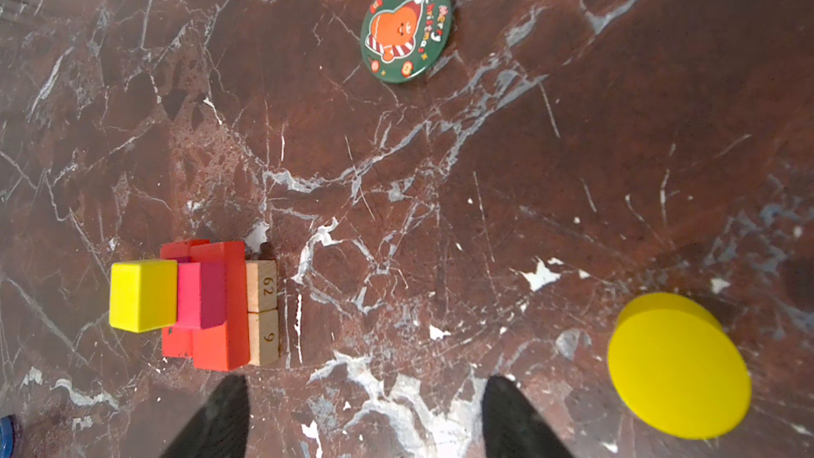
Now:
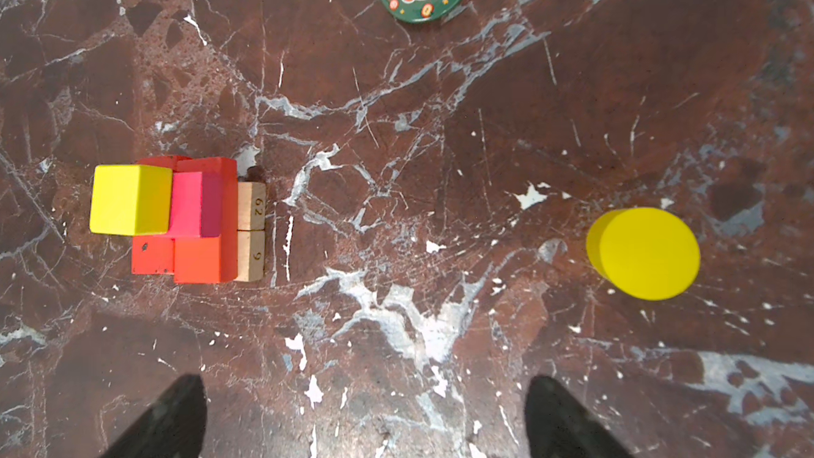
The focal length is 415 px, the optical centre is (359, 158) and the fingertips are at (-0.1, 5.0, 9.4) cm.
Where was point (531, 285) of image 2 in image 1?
[550, 386]
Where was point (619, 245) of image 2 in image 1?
[633, 354]
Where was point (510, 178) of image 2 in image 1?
[515, 252]
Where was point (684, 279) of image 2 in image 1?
[734, 409]
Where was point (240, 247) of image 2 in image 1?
[251, 329]
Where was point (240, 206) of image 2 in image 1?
[249, 288]
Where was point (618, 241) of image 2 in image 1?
[632, 348]
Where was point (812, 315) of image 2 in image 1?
out of view
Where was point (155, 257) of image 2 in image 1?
[177, 341]
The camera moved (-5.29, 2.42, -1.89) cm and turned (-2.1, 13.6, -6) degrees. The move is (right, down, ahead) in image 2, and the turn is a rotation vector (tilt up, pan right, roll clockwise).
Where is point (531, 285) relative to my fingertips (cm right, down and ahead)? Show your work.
Same point in image 1: (550, 386)
Lens distortion: small
Corrected for the turn = (550, 386) rotated by (2.1, -13.6, 6) degrees = (417, 364)
Shift in x = 417 - 531 = -114 px
Pixels from centre = 417 - 359 = 58 px
Depth = (focal length * move right - pixels from centre * move ahead) / shift = (415 * (-5.29) - 58 * (-1.89)) / (-114) = (-2195.35 - (-109.62)) / (-114) = -2085.73 / (-114) = 18.3 cm
Right of the camera: about 7.6 cm
Down from the camera: about 5.2 cm
From the fingertips = (right, down, depth) - fingertips = (7.6, 5.2, 18.3) - (-0.1, 5.0, 9.4) = (7.7, 0.2, 8.9) cm
Is that point where the fingertips would close? no
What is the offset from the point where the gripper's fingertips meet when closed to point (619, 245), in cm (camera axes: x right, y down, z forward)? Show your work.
Same point in image 1: (633, 354)
Lens distortion: small
Corrected for the turn = (633, 354) rotated by (2.1, -13.6, 6) degrees = (488, 335)
Shift in x = 488 - 619 = -131 px
Pixels from centre = 488 - 359 = 129 px
Depth = (focal length * move right - pixels from centre * move ahead) / shift = (415 * (-5.29) - 129 * (-1.89)) / (-131) = (-2195.35 - (-243.81)) / (-131) = -1951.54 / (-131) = 14.9 cm
Right of the camera: about 9.3 cm
Down from the camera: about 2.9 cm
From the fingertips = (right, down, depth) - fingertips = (9.3, 2.9, 14.9) - (-0.1, 5.0, 9.4) = (9.4, -2.1, 5.5) cm
Is that point where the fingertips would close? no
